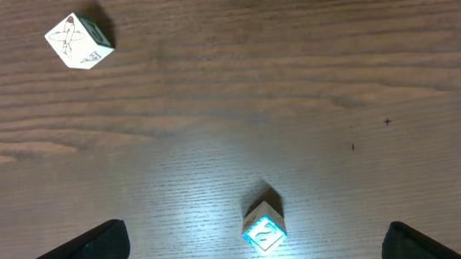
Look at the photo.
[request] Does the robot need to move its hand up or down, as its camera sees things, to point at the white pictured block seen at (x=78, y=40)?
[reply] up
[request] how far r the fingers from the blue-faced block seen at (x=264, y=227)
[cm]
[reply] 15.2 centimeters
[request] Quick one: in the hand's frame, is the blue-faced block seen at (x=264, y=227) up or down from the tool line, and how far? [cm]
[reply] 10.3 centimeters down
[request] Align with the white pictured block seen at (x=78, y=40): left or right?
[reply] left
